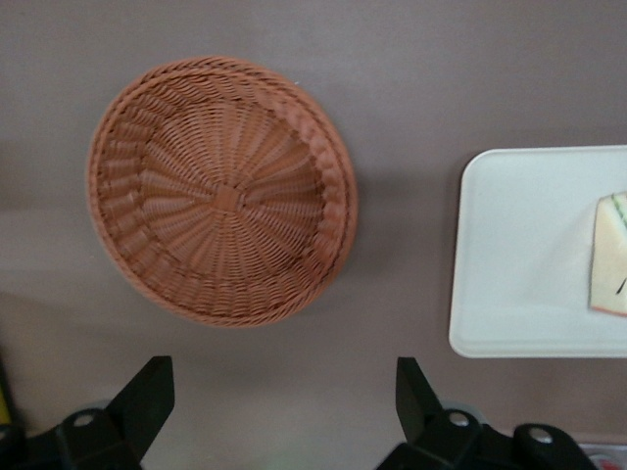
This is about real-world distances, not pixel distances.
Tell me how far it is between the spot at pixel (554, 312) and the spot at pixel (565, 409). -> 159 mm
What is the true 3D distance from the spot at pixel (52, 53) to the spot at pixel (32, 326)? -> 368 mm
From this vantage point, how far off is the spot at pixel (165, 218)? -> 460 mm
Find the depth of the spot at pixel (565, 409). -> 525 mm
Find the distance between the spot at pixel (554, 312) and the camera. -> 477 mm
